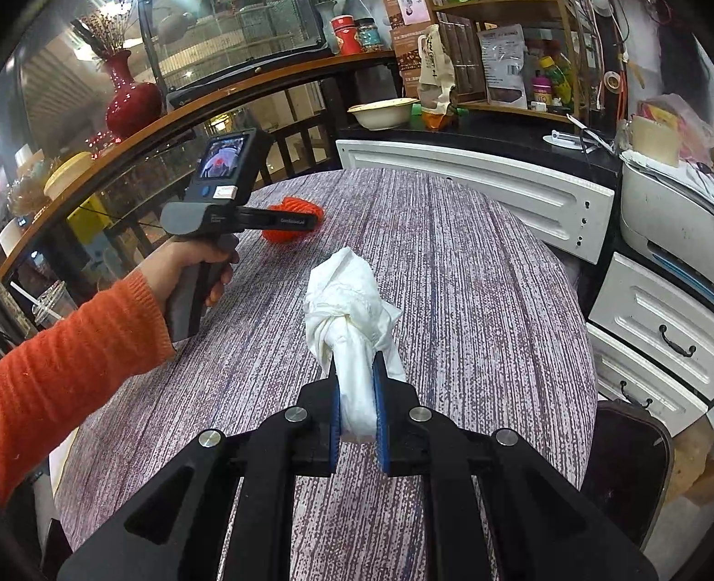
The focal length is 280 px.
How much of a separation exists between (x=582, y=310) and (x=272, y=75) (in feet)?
3.261

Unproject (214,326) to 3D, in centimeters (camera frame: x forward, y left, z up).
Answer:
(27.9, 15.6, -3.9)

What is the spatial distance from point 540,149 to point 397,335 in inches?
16.88

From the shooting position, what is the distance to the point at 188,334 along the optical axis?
0.786 feet

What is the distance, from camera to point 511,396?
6.08 inches

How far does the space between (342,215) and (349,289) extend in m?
0.276

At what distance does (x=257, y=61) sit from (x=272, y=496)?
3.332 ft

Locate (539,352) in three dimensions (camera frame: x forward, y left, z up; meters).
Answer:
(0.169, -0.132, -0.045)

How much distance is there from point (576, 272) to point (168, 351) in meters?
0.674

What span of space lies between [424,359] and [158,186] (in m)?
1.420

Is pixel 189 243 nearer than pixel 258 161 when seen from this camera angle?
Yes

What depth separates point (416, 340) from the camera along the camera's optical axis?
208 millimetres

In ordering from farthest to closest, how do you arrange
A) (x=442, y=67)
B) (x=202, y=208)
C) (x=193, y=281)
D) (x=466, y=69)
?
(x=466, y=69), (x=442, y=67), (x=193, y=281), (x=202, y=208)

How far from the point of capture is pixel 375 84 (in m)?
1.033

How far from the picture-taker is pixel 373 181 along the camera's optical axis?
0.466m

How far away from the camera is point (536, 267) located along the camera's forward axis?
0.229 m

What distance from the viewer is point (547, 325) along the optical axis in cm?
18.3

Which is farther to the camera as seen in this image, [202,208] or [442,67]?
[442,67]

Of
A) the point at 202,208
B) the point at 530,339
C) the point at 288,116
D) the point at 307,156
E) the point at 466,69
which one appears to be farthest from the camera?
the point at 307,156

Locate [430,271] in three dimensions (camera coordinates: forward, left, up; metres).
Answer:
(0.262, -0.069, 0.018)

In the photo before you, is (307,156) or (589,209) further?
(307,156)

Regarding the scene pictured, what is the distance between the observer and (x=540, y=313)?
0.193m

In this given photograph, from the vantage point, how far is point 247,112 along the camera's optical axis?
1.128 meters
